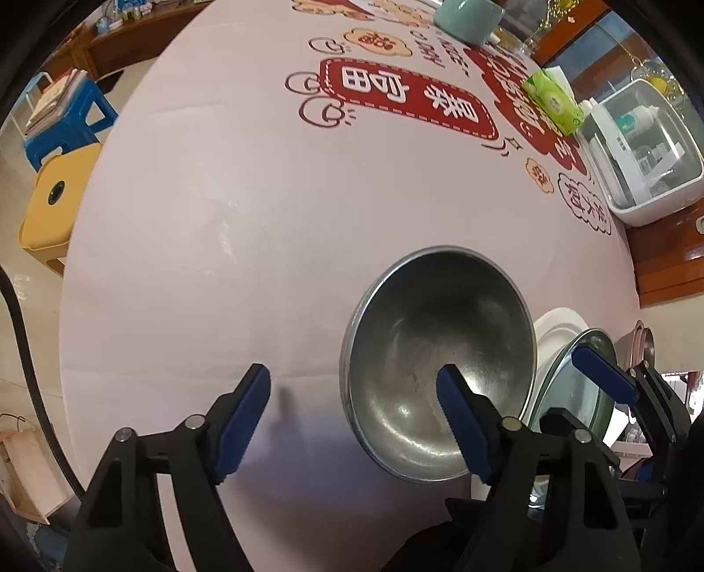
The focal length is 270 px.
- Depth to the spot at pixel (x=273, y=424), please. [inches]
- I'd say 5.4 in.
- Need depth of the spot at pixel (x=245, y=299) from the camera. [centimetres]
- 14.4 cm.
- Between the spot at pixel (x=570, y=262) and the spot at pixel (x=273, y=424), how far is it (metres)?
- Roughly 0.337 m in a straight line.
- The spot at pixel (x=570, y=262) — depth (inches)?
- The depth is 9.4 in.
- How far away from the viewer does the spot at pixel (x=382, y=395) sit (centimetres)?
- Close to 11.6 cm.
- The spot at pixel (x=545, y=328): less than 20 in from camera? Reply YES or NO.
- YES
